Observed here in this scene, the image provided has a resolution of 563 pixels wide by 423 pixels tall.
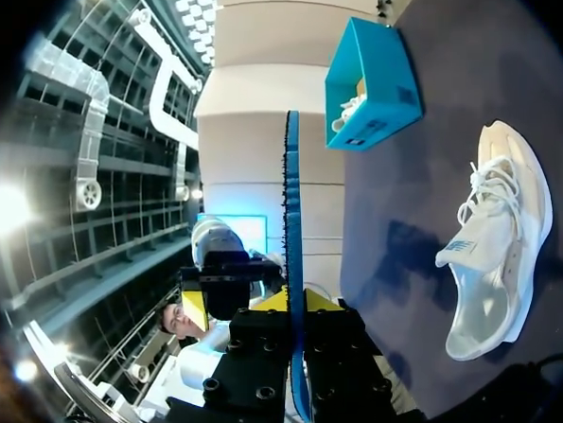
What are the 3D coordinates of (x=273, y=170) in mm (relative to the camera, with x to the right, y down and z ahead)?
(-75, -390, 1888)

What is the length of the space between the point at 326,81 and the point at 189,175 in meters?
6.61

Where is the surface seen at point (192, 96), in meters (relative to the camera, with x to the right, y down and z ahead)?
(-2.869, -3.622, 5.080)

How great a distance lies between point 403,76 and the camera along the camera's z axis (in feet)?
1.00

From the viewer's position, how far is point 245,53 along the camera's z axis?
1.59 metres

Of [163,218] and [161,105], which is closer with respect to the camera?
[161,105]

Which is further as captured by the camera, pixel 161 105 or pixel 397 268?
pixel 161 105

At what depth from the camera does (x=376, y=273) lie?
21.86 inches

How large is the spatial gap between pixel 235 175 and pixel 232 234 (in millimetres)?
1664

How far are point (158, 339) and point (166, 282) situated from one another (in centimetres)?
189.9

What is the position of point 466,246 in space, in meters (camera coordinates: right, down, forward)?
(0.141, 0.026, 0.102)

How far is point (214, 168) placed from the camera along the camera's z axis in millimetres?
1875

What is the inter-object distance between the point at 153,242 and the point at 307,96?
5.82 meters

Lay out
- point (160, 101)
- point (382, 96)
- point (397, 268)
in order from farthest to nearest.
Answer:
point (160, 101) → point (397, 268) → point (382, 96)

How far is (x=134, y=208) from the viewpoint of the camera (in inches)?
167.86

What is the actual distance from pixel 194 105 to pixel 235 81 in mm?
4720

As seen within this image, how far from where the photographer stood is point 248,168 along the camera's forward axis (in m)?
1.88

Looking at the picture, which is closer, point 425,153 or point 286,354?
point 286,354

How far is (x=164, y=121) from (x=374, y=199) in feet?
16.26

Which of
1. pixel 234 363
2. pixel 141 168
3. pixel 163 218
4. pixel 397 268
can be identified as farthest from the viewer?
pixel 163 218

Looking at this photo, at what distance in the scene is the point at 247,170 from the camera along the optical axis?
1.89 meters

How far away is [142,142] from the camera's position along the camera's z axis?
4.03 m

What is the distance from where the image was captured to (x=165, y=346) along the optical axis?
4.18 meters
